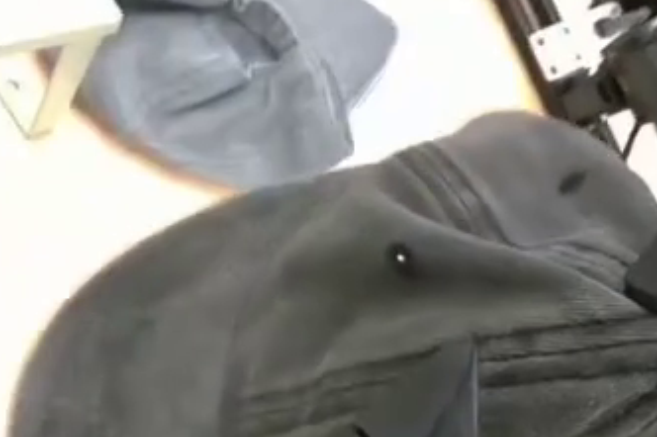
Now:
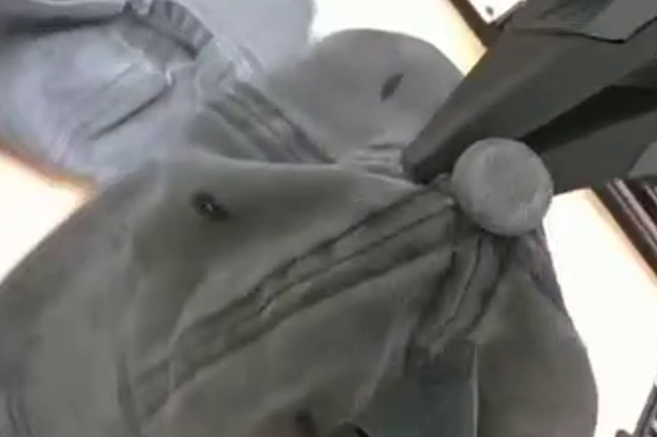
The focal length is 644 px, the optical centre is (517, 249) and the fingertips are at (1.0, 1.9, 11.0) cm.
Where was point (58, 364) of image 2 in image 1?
[166, 353]
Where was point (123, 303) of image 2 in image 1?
[254, 317]
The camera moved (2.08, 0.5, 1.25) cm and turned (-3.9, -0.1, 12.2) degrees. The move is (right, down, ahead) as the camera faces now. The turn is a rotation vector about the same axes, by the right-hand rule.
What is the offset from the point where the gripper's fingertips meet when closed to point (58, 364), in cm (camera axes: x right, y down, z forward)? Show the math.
Match in image 1: (166, 353)
Lens distortion: small
With the camera's turn undone = (166, 353) rotated by (3.9, 0.1, -12.2) degrees = (197, 379)
Parallax in x = 197 − 58 = 139 px
Pixels from centre = 197 − 517 = -320 px
Depth = (focal length × move right − pixels from centre × move ahead) / parallax = (644 × 2.08 − (-320) × 1.25) / 139 = (1339.52 − (-400)) / 139 = 1739.52 / 139 = 12.5 cm
Right of the camera = (x − centre x) × depth / focal length = (58 − 517) × 12.5 / 644 = -8.9 cm
Down from the camera = (y − centre y) × depth / focal length = (364 − 249) × 12.5 / 644 = 2.2 cm
From the fingertips = (right, down, depth) − fingertips = (-8.9, 2.2, 12.5) − (1.0, 1.9, 11.0) = (-9.9, 0.3, 1.5) cm
Between the fingers? no
